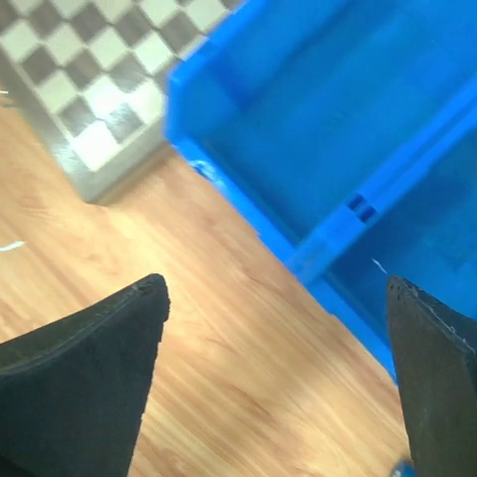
If a curtain were drawn across the photo starting from the left edge, would the checkered chessboard located at x=93, y=50 be hidden before the centre is?
Answer: yes
Tapping the blue plastic bin located at x=435, y=146 on its right edge sends it which way, toward the centre or away from the centre of the image?
Answer: toward the centre
